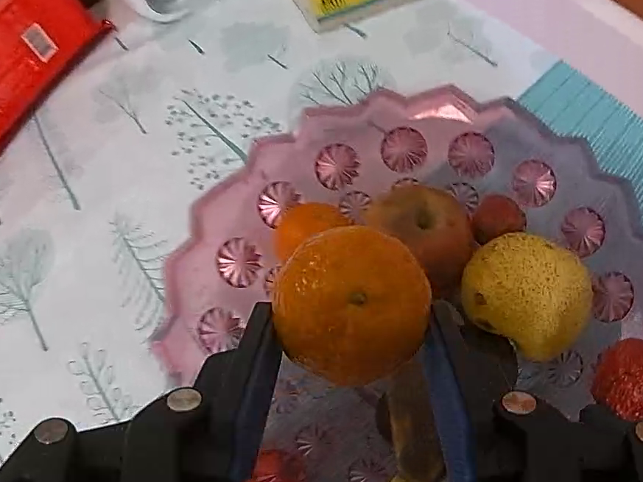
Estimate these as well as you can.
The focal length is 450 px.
In camera terms, the target is the small red fruit seen at (x=631, y=383): what left/right, up/down and forward/back move should the orange seen at (x=353, y=296) make to get there? I need it in cm.

9.3 centimetres to the right, 3.9 centimetres down, 2.3 centimetres forward

Does the width of the orange seen at (x=353, y=296) fall short of 2 centimetres? Reply YES or NO.

NO

